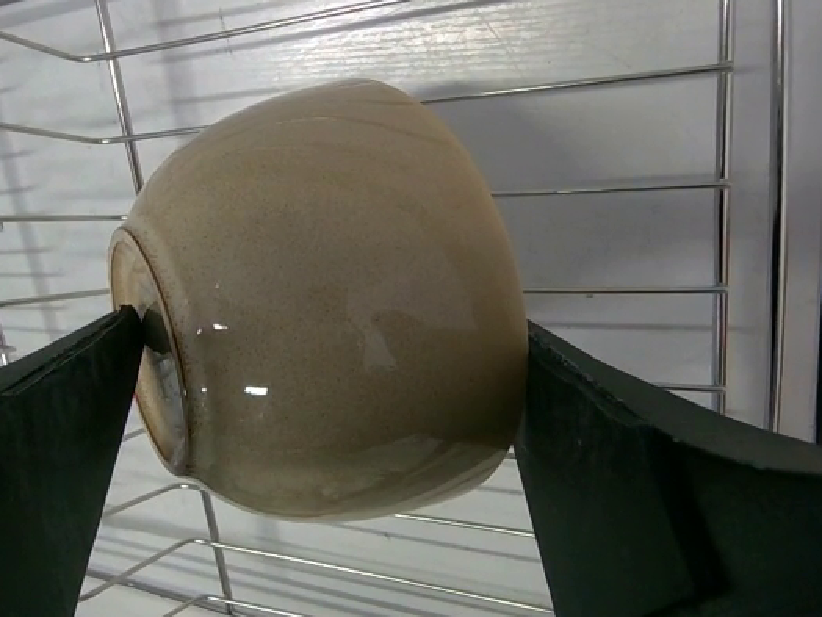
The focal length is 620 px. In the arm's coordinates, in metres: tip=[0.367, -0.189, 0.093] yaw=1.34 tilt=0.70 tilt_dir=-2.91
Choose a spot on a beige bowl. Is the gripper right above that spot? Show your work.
Beige bowl: pixel (315, 263)
Where the gripper would land: (317, 324)
Offset right in the picture ≈ 0.011 m
Offset up in the picture ≈ 0.024 m
Picture right, in the arm's axes = (cos(yaw), sin(yaw)) = (cos(1.34), sin(1.34)) = (0.229, 0.973)
Picture up, in the arm's axes = (-sin(yaw), cos(yaw)) = (-0.973, 0.229)
Move = offset right * picture right + offset up * picture up = 0.011 * (0.229, 0.973) + 0.024 * (-0.973, 0.229) = (-0.021, 0.016) m
New position = tip + move = (0.367, -0.189) + (-0.021, 0.016) = (0.346, -0.173) m
Distance to move = sqrt((-0.021)^2 + 0.016^2) = 0.026 m
Lined up (within 0.02 m)? 0.026 >= 0.02, so no
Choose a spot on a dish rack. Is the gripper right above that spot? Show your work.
Dish rack: pixel (548, 39)
Where the gripper would land: (317, 324)
Offset right in the picture ≈ 0.042 m
Offset up in the picture ≈ 0.070 m
Picture right, in the arm's axes = (cos(yaw), sin(yaw)) = (cos(1.34), sin(1.34)) = (0.229, 0.973)
Picture up, in the arm's axes = (-sin(yaw), cos(yaw)) = (-0.973, 0.229)
Move = offset right * picture right + offset up * picture up = 0.042 * (0.229, 0.973) + 0.070 * (-0.973, 0.229) = (-0.058, 0.057) m
New position = tip + move = (0.367, -0.189) + (-0.058, 0.057) = (0.309, -0.132) m
Distance to move = sqrt((-0.058)^2 + 0.057^2) = 0.081 m
Lined up (within 0.02 m)? 0.081 >= 0.02, so no
